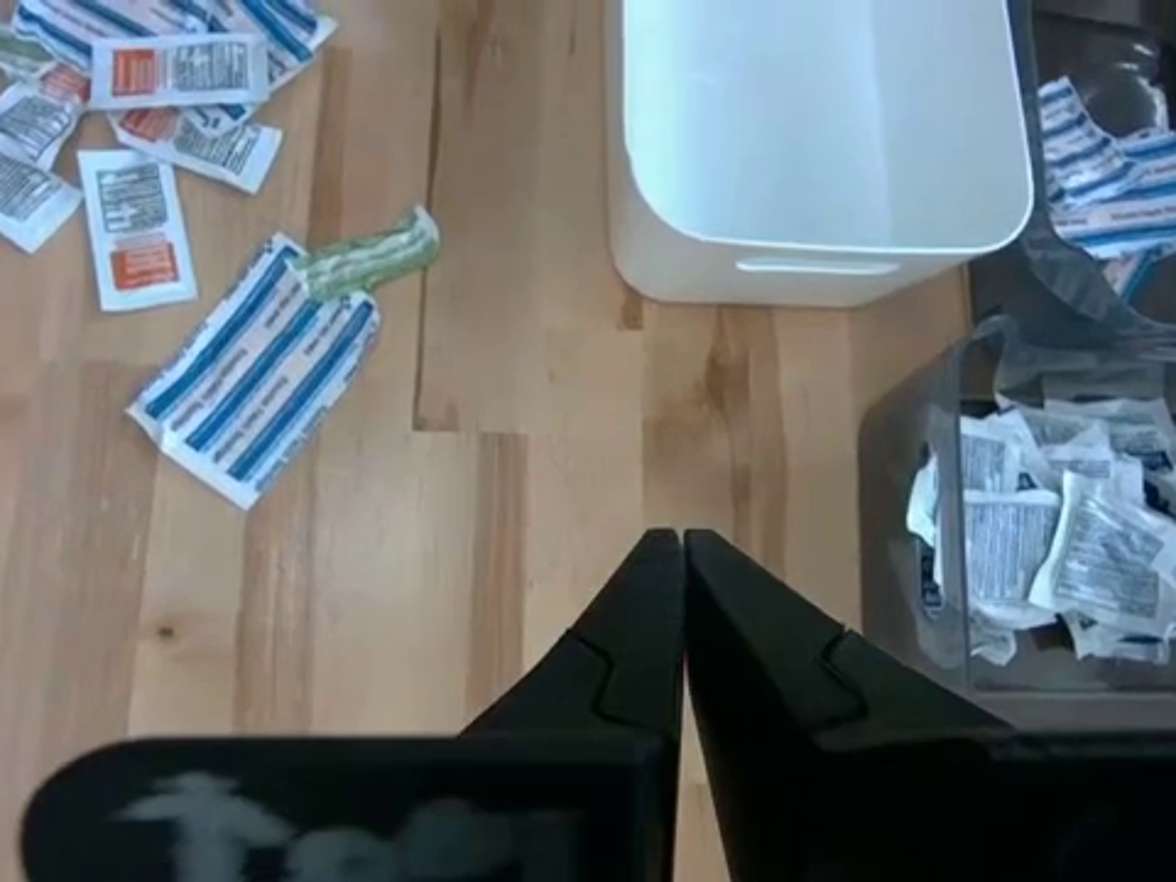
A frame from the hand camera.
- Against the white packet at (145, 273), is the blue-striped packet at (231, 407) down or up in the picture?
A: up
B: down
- B
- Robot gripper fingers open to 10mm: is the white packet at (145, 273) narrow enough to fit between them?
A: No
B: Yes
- A
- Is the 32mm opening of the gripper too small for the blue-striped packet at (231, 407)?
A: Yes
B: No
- A
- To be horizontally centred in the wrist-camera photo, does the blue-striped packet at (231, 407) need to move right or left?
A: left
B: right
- B
